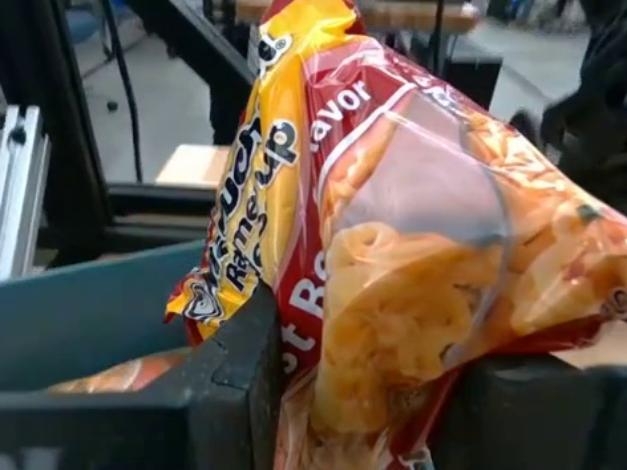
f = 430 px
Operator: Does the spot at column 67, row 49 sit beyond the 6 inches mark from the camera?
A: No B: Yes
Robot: B
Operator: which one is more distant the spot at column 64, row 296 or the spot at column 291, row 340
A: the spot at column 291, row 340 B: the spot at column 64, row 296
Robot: B
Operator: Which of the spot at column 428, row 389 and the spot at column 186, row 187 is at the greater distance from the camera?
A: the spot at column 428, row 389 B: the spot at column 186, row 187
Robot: B
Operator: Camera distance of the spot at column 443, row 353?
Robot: 3 inches
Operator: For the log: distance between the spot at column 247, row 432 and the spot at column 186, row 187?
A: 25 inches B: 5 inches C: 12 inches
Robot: C
